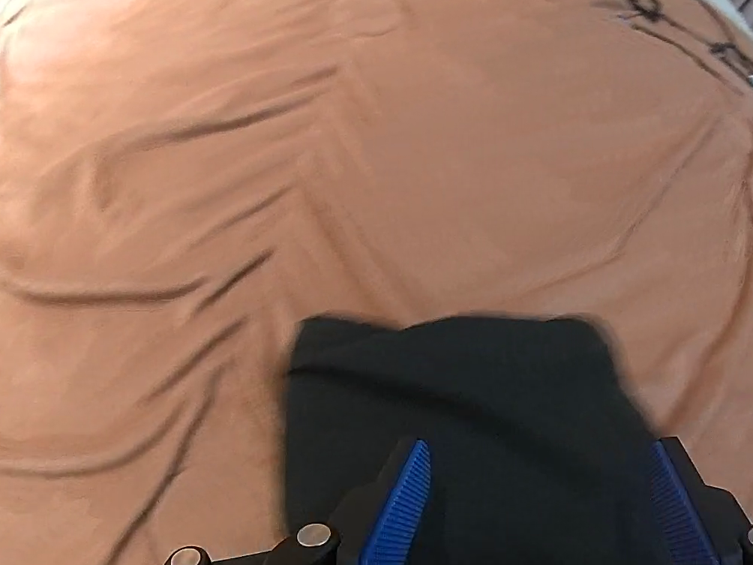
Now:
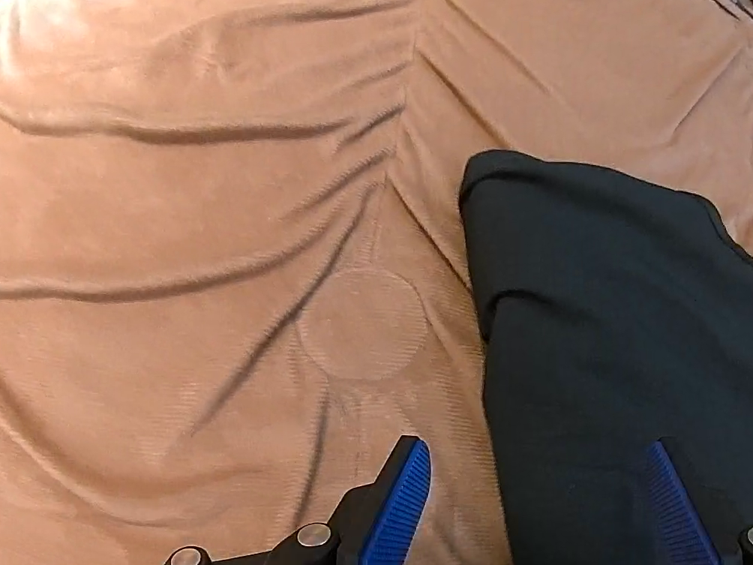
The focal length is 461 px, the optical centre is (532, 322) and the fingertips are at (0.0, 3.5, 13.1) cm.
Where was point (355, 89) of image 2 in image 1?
[222, 232]
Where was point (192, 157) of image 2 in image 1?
[59, 323]
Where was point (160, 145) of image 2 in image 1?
[35, 305]
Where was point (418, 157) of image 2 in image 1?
[272, 327]
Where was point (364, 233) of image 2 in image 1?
[209, 427]
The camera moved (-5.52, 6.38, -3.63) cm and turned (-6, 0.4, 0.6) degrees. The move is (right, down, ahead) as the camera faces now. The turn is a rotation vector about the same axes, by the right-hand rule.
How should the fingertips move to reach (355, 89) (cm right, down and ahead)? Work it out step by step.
In image 1: (222, 232)
Lens distortion: too large to triangulate
Depth by eye: about 20.2 cm
Right of the camera: about -9.1 cm
Down from the camera: about -11.9 cm
Offset = (right, down, depth) - fingertips = (-9.1, -11.9, 20.2) - (0.0, 3.5, 13.1) = (-9.1, -15.4, 7.1) cm
Between the fingers? no
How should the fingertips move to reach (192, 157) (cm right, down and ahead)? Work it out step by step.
In image 1: (59, 323)
Lens distortion: too large to triangulate
Depth by eye: about 15.3 cm
Right of the camera: about -15.0 cm
Down from the camera: about -7.3 cm
Offset = (right, down, depth) - fingertips = (-15.0, -7.3, 15.3) - (0.0, 3.5, 13.1) = (-15.0, -10.8, 2.2) cm
Between the fingers? no
